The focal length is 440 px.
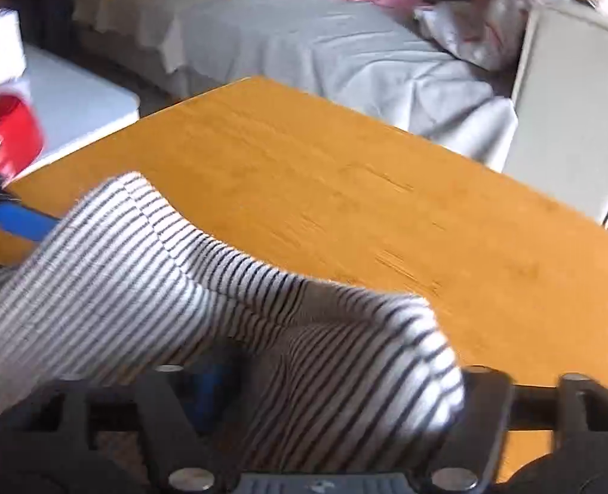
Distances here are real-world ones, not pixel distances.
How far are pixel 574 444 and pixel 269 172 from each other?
0.33m

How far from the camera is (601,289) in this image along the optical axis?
26.7 centimetres

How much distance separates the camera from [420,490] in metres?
0.06

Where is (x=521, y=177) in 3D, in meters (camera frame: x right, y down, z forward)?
(0.381, -0.122, 0.712)

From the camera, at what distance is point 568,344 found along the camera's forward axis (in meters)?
0.23

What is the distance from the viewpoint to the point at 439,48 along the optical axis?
0.85 meters

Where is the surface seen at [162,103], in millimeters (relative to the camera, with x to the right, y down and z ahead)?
(-535, -537, 1554)

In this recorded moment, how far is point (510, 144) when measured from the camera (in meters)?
0.70

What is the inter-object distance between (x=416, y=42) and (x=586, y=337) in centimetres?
82.0

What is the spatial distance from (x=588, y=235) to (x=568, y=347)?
5.05 inches

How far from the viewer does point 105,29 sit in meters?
1.70

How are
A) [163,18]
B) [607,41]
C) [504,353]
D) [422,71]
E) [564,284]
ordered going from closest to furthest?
[504,353] → [564,284] → [607,41] → [422,71] → [163,18]

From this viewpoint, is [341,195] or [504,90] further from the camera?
[504,90]

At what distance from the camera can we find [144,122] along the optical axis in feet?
1.42

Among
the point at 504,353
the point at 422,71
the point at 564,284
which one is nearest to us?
the point at 504,353

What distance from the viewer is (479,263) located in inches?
11.25

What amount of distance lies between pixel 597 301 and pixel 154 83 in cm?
167.8

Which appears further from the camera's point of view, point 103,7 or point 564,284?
point 103,7

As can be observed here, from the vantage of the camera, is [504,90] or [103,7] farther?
[103,7]

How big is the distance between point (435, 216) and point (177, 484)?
29.8 cm

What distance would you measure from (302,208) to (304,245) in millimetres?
41

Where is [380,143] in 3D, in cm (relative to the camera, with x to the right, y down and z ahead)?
(7.0, -9.7, 40.3)

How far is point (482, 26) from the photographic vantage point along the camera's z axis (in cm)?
84.0
